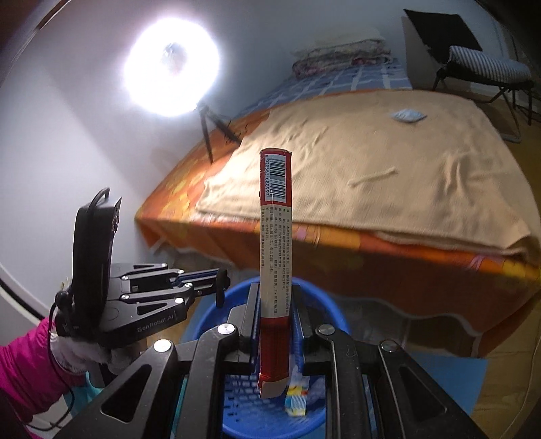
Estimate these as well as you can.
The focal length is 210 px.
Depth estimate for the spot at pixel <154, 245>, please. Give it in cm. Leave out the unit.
84.2
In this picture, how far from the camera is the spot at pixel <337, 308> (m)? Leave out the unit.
0.239
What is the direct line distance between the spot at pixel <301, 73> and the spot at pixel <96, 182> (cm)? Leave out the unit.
147.7
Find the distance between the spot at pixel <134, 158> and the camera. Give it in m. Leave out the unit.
0.733
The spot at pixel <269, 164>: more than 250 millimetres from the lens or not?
no
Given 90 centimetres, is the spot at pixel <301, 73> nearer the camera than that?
no
